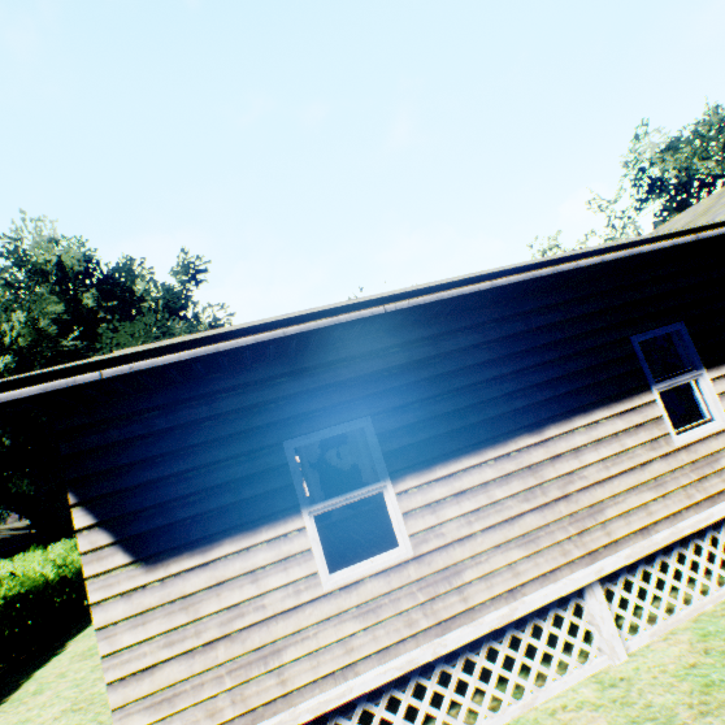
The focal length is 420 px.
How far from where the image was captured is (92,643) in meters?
12.0

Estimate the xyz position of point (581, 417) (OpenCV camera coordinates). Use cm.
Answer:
(286, 73, 545)

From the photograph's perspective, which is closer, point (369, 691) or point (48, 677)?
point (369, 691)

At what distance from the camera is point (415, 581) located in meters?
4.48

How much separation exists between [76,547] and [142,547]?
2198 centimetres

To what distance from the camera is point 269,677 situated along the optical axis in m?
3.95

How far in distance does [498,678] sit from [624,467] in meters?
3.12

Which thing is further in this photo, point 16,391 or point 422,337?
point 422,337

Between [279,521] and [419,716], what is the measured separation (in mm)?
2478

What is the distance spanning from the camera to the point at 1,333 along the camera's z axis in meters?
26.9

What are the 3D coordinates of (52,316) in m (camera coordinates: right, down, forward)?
(-24.52, -3.58, 32.66)

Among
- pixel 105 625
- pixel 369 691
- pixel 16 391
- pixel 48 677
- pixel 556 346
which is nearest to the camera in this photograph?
pixel 16 391

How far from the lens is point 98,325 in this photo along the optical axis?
34.8m

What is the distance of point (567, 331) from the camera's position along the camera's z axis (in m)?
5.73

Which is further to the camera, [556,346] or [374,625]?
[556,346]

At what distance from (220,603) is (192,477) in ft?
4.13

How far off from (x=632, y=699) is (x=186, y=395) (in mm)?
5584

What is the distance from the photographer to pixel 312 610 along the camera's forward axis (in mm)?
4184

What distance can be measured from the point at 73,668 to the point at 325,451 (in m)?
8.74

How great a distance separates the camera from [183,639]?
12.7 feet

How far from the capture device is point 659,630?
5.03 m

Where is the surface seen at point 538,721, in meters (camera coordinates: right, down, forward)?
(1.84, 3.76, 4.27)

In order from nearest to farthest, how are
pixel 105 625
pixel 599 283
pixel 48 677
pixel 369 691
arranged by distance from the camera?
pixel 105 625, pixel 369 691, pixel 599 283, pixel 48 677
